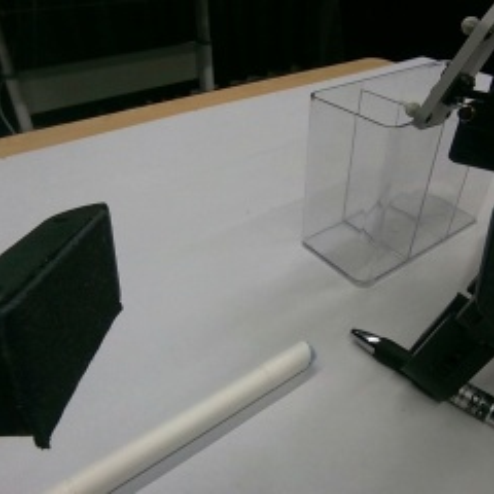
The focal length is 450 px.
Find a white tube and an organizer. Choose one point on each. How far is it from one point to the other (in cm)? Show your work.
White tube: pixel (118, 468), depth ~ 17.5 cm
Organizer: pixel (394, 198), depth ~ 23.8 cm
Offset in the image plane ~ 17.0 cm
Depth offset = 23.8 - 17.5 = 6.3 cm
Straight-line distance = sqrt(offset in the image plane**2 + depth offset**2) = sqrt(17.0**2 + 6.3**2) = 18.1 cm
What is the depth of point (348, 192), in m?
0.248
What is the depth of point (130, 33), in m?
1.796
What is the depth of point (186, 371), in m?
0.220
